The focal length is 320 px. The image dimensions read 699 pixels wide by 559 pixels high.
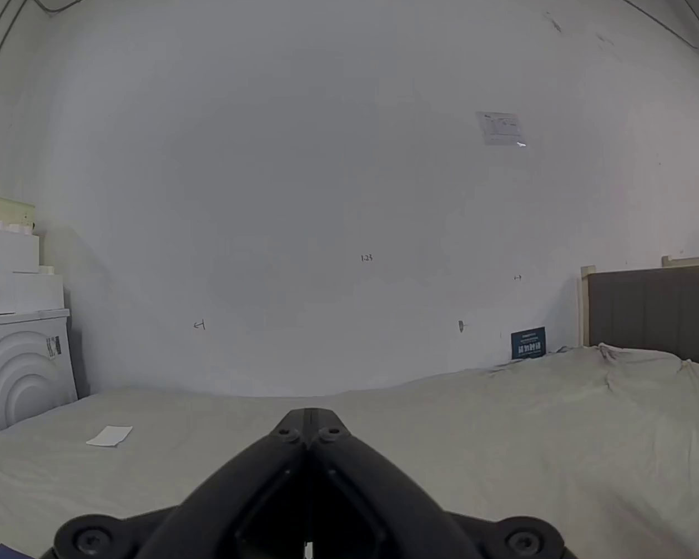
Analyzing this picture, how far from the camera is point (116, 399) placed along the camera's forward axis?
860 mm

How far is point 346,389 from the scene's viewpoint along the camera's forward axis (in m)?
1.100

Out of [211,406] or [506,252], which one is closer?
[211,406]

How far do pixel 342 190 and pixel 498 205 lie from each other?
625mm

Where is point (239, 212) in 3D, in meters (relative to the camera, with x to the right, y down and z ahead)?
(-0.404, -0.248, 1.098)

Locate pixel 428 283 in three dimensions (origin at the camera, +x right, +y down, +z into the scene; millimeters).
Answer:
(291, 17, 1132)

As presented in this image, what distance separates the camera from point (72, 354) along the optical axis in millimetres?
1035

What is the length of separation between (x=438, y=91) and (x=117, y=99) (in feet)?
4.965

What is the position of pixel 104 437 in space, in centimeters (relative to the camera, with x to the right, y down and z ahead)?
(-60.6, 41.3, 56.4)

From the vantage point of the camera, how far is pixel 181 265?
1.081m

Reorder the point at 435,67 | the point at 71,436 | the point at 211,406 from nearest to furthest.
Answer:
the point at 71,436 → the point at 211,406 → the point at 435,67

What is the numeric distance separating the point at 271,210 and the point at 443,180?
2.175 feet

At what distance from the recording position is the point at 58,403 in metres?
0.785

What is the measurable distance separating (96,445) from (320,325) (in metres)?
0.803

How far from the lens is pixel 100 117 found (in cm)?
107.3

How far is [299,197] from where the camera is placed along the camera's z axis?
3.649 feet

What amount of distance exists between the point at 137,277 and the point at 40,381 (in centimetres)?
58.2

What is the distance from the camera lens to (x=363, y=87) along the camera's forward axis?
3.737ft

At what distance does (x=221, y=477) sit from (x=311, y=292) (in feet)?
3.429

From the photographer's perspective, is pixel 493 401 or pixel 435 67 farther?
pixel 435 67

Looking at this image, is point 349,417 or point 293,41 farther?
point 293,41

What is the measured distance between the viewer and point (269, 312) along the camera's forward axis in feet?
3.588

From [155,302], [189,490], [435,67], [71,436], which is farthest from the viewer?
[435,67]
